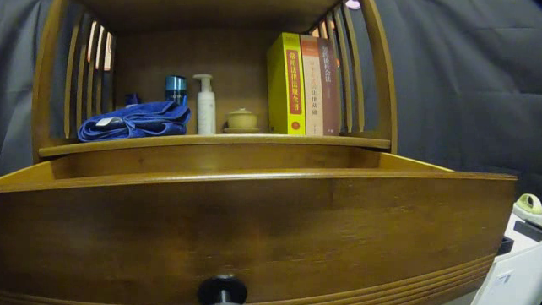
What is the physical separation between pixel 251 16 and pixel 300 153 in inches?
18.96

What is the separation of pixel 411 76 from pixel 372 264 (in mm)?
1288

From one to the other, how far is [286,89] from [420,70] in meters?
1.00

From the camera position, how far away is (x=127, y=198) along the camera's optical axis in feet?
0.41

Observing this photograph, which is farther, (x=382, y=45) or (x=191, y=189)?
(x=382, y=45)

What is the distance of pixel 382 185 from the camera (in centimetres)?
15.7

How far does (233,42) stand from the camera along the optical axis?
2.321 ft

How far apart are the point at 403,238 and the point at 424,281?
0.06 m

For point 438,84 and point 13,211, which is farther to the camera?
point 438,84

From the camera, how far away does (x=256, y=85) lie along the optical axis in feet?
2.37

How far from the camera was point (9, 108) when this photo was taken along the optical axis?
0.68 meters

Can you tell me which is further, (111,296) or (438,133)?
(438,133)

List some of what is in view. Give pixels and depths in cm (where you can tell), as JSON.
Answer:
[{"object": "small tan pot", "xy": [241, 120], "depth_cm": 63.8}, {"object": "white pump bottle", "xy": [206, 105], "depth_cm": 65.0}, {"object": "white cabinet", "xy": [479, 293]}, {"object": "blue cloth", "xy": [133, 122], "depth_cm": 41.3}, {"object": "blue cup", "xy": [176, 87], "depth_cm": 61.9}]

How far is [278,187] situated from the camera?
0.14 m

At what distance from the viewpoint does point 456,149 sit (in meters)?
1.23

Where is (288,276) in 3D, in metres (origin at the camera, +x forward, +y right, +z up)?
(0.151, 0.013, -0.084)

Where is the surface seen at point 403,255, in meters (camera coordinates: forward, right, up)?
(0.167, 0.097, -0.076)

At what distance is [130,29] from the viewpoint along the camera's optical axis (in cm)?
61.1
